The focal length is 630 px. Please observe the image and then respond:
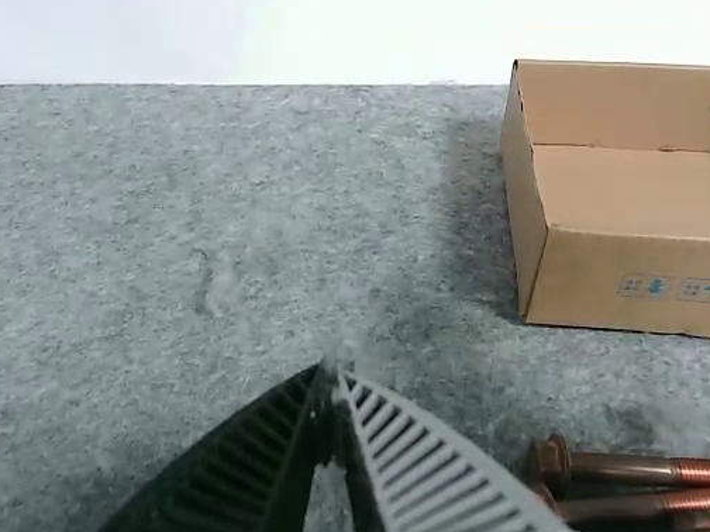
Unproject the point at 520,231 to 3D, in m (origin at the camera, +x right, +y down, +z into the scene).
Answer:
(0.074, -0.015, 0.284)

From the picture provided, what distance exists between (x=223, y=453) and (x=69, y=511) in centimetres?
13.9

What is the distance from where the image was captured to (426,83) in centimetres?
43.3

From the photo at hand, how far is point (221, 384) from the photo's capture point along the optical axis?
0.811 feet

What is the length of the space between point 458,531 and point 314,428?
0.145ft

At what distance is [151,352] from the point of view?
10.24 inches

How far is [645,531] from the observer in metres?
0.198

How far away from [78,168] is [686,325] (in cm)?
31.8

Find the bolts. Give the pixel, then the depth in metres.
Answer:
(641, 475), 0.206 metres

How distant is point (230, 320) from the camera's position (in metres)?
0.273

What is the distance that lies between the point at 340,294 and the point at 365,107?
0.562ft

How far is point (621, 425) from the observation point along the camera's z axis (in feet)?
0.753

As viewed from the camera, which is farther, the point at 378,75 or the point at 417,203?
the point at 378,75

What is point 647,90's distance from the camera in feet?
1.109

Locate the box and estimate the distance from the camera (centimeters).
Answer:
[648,263], 23.4 centimeters

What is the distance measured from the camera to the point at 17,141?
0.384 meters

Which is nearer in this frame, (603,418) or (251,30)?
(603,418)

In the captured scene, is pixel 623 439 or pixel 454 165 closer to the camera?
pixel 623 439

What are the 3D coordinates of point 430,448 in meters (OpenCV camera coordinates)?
(0.012, 0.029, 0.102)
